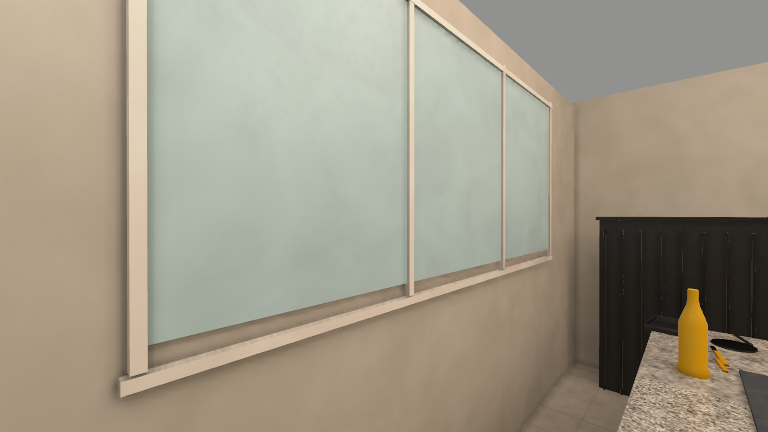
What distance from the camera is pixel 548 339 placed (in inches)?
106.24

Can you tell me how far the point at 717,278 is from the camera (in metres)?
2.326

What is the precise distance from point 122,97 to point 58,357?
51.3 cm

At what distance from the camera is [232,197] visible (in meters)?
0.822

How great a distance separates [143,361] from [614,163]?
363.9 centimetres

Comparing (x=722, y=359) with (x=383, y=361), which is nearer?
(x=383, y=361)

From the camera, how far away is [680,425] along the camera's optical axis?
109.4cm

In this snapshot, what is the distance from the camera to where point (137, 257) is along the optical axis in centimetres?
67.1

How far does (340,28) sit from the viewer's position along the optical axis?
1074 millimetres

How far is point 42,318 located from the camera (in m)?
0.592

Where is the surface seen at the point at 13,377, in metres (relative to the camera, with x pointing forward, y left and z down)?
(0.567, 0.639, 0.279)

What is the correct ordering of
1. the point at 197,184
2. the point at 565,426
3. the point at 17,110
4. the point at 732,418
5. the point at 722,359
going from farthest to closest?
1. the point at 565,426
2. the point at 722,359
3. the point at 732,418
4. the point at 197,184
5. the point at 17,110

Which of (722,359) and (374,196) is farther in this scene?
(722,359)

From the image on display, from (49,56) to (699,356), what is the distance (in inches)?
90.77

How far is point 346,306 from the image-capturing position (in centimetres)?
111.5

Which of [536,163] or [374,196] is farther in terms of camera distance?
[536,163]

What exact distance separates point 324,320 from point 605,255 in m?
2.684

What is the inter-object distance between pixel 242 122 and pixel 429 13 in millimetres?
1017

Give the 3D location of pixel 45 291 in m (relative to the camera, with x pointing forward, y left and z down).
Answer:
(0.595, 0.613, 0.137)

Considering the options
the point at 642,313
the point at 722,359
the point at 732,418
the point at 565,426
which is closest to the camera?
the point at 732,418

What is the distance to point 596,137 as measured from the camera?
3154 mm

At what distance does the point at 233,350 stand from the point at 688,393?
167.8cm

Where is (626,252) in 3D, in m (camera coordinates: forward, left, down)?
(2.681, -1.977, 0.298)
